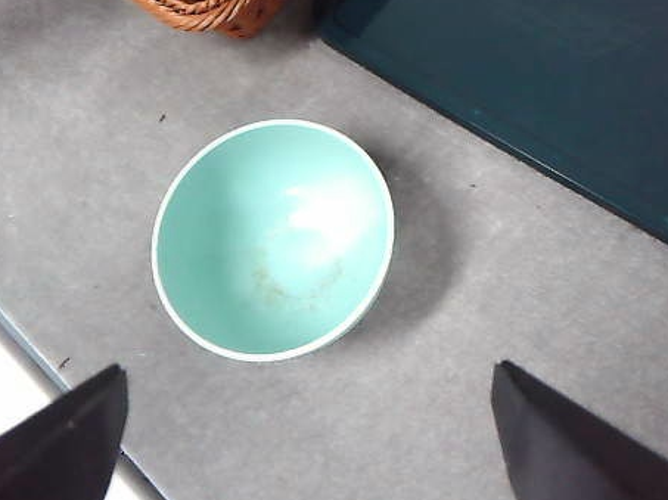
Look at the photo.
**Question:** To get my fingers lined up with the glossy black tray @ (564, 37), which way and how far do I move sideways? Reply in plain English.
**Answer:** Around 0.137 m right.

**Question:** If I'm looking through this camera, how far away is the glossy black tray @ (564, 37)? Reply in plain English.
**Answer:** Approximately 0.361 m.

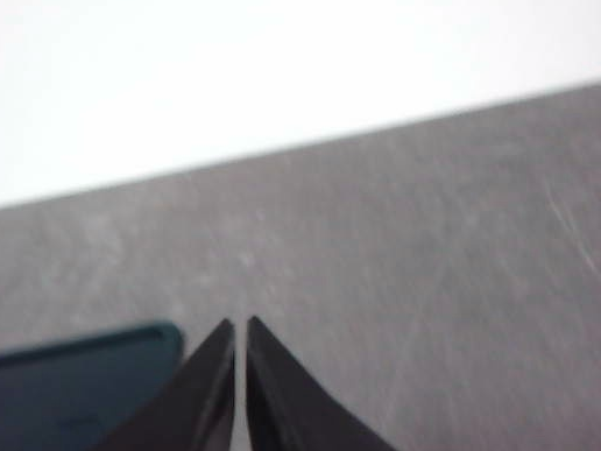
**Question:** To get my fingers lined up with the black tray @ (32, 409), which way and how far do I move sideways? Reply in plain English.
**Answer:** Around 0.150 m left.

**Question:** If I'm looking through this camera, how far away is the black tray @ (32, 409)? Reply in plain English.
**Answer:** Approximately 0.383 m.

